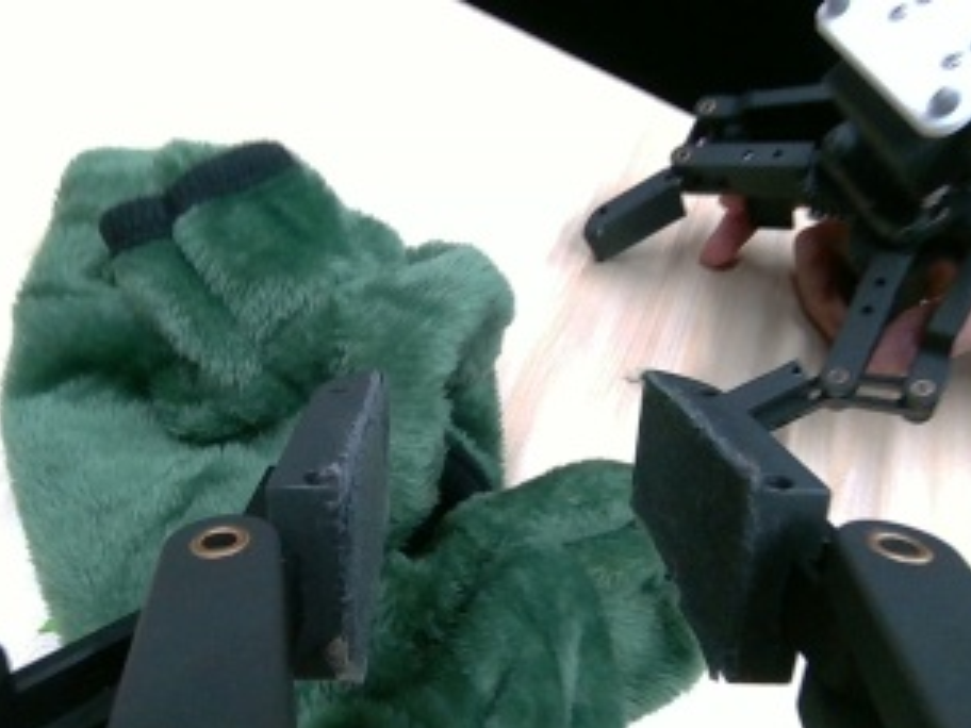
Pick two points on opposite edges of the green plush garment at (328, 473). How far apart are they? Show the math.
Physical size ~ 18.7 cm
Edges: (18, 310), (696, 668)
Apparent size = sqrt((696 - 18)**2 + (668 - 310)**2) = 767 px
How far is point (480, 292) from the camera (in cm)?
15.9
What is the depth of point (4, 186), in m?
0.23
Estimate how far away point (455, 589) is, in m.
0.15
